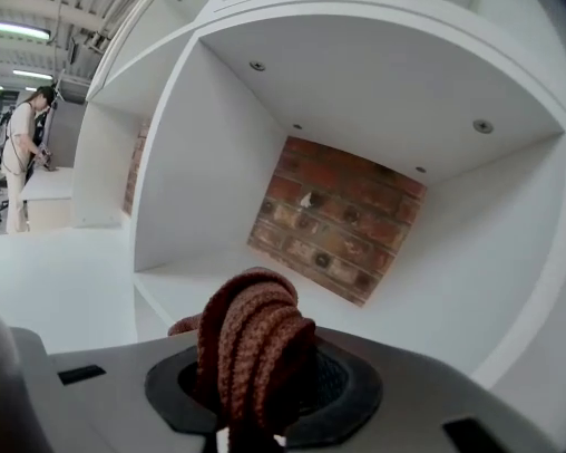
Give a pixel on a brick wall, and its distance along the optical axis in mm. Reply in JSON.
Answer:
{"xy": [337, 224], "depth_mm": 361}

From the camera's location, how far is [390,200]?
320 mm

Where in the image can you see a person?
(22, 155)

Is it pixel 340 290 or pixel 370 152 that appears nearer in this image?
pixel 370 152

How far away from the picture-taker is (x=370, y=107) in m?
0.132

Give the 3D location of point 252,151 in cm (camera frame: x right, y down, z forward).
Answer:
(-4.2, -10.8, 22.8)

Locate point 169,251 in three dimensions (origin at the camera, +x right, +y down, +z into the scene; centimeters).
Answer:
(-13.0, 2.8, 16.8)

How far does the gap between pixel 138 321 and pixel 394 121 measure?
36.5cm

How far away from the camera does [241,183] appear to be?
0.239 meters

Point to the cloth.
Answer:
[251, 349]

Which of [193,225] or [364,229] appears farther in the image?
[364,229]

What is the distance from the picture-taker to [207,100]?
0.133 m

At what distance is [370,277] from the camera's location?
0.341 m

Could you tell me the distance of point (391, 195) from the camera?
1.044ft

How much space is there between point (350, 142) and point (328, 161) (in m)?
0.135

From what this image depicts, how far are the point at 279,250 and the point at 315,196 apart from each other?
0.155 meters

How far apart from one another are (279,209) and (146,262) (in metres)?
0.306

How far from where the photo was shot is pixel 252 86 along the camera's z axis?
0.162 metres

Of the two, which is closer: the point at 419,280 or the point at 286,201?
the point at 419,280

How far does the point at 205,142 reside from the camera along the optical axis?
0.154 metres
